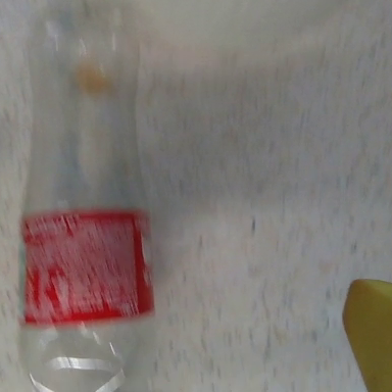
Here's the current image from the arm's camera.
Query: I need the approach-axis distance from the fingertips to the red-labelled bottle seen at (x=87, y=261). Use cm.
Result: 5.7
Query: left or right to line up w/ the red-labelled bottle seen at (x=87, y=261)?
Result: left
